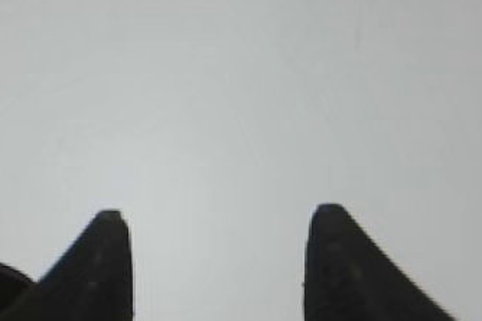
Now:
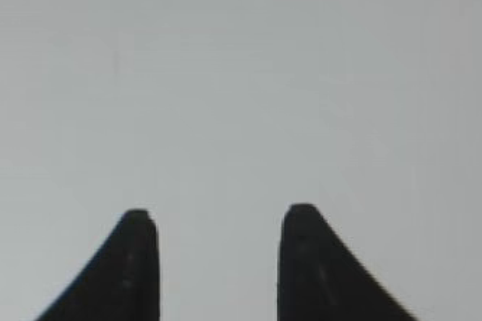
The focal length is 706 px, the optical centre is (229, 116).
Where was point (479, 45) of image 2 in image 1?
out of view
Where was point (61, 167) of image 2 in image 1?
[274, 122]
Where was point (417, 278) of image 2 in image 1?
out of view
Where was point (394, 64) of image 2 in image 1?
out of view
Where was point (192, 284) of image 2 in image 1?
hidden
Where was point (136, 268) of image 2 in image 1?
on the gripper
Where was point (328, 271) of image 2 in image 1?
on the gripper
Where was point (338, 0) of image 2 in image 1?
out of view
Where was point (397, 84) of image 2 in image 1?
out of view
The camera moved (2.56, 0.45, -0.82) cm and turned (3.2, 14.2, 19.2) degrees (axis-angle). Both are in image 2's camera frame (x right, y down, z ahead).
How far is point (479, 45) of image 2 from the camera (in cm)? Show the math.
In image 1: out of view, so can't triangulate
Depth by eye ≈ 43.3 cm
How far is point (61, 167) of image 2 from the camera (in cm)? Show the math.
In image 1: (274, 122)
Lens distortion: small
Without the rotation = (274, 122) rotated by (-3.2, -14.2, -19.2) degrees = (107, 175)
Disparity in x = 107 − 61 = 46 px
Pixels from centre = 107 − 229 = -122 px
Depth = (focal length × move right − pixels from centre × move ahead) / disparity = (706 × 2.56 − (-122) × (-0.82)) / 46 = (1807.36 − 100.04) / 46 = 1707.32 / 46 = 37.1 cm
